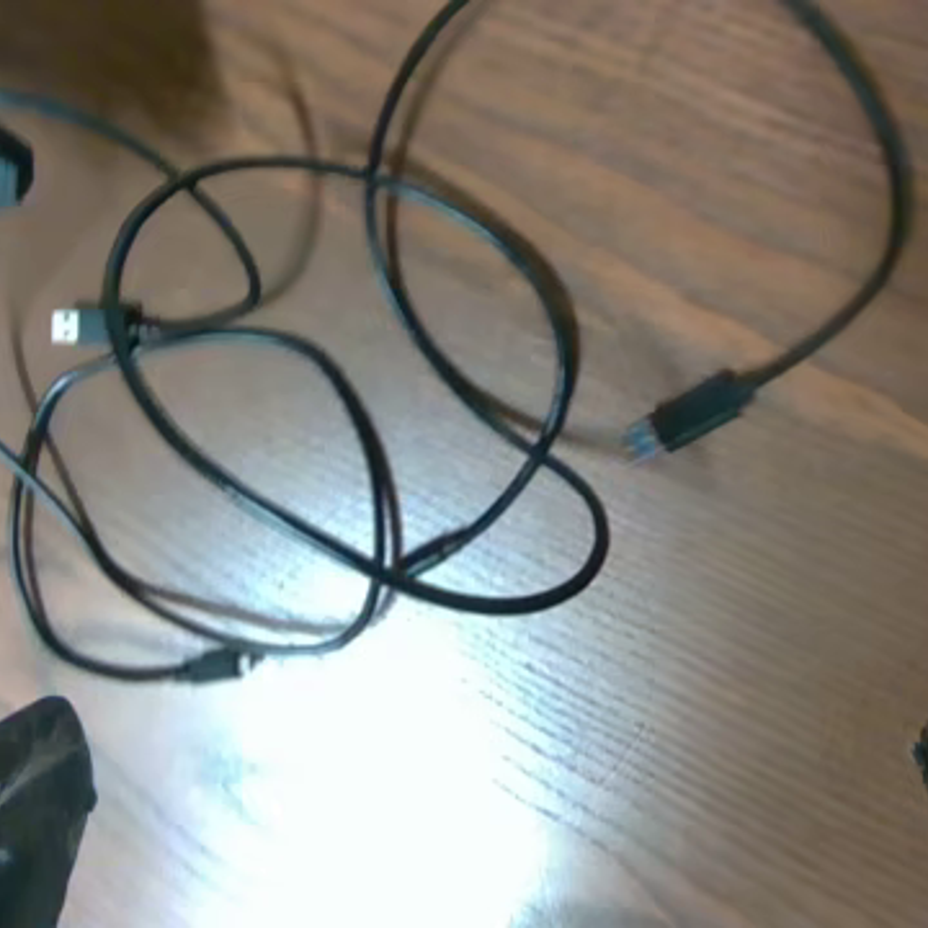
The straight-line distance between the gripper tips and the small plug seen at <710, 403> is 20 cm.
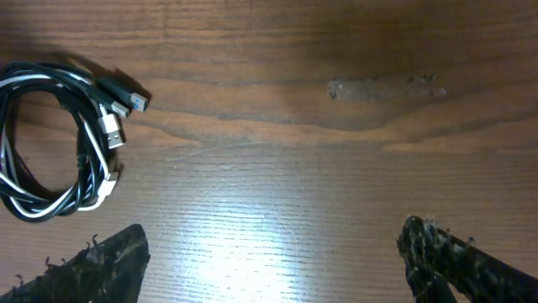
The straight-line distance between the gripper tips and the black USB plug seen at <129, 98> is 18 cm.
